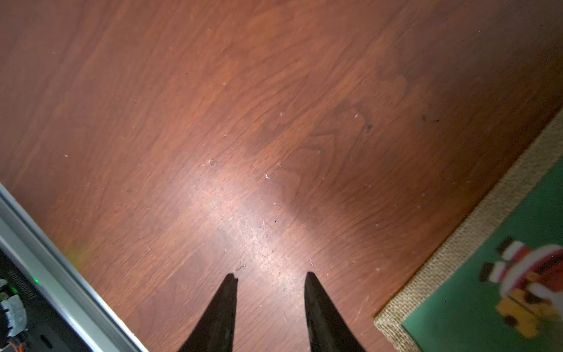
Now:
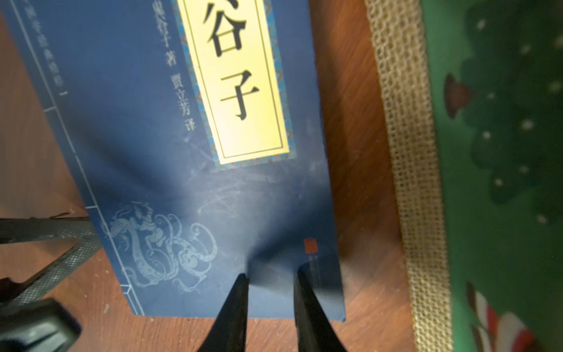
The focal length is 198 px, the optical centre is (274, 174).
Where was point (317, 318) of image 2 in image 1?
on the gripper
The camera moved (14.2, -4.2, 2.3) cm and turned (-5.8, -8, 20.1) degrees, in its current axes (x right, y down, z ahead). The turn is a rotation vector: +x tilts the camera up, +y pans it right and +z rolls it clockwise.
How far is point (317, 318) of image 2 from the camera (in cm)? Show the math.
Same point in image 1: it moves with the camera, so can't triangulate
Depth ≈ 6.7 cm
